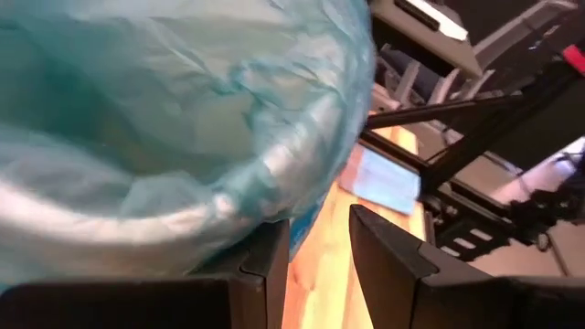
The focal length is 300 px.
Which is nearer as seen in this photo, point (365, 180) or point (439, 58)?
point (365, 180)

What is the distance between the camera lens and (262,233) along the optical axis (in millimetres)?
80

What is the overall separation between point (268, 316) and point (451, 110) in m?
0.49

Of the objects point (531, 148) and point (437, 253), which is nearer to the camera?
point (437, 253)

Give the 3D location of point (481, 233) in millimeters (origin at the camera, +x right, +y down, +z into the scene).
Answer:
(394, 139, 621)

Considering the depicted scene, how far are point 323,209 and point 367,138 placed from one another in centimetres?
19.4

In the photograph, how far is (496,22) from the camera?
1722 millimetres

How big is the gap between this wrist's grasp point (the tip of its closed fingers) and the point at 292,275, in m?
0.29

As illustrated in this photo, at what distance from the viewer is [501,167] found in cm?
258.0

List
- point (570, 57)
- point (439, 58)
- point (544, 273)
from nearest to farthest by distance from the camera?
point (570, 57) → point (439, 58) → point (544, 273)

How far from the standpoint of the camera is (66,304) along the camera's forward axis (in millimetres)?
35

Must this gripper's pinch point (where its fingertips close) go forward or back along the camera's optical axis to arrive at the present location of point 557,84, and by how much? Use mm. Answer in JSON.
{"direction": "forward", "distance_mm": 296}

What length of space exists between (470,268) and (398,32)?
82.6cm

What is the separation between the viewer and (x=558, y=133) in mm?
2268

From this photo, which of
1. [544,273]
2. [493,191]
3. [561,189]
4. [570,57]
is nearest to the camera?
[570,57]

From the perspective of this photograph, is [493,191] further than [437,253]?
Yes

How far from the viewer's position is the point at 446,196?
0.59 m

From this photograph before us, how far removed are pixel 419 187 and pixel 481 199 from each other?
0.18 m

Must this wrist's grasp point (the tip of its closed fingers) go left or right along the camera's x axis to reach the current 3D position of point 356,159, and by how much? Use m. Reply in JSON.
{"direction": "right", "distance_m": 0.098}

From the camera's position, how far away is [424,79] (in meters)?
1.50

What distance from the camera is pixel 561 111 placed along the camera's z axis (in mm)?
2148

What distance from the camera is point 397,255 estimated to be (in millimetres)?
68

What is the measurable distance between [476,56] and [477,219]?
1064mm

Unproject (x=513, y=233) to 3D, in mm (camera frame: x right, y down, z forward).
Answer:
(456, 138, 613)

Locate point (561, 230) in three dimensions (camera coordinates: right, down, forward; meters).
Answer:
(2.152, 0.510, 2.367)

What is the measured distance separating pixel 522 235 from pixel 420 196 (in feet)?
0.83

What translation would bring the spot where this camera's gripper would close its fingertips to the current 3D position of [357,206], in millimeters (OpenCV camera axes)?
(12, -5, -7)
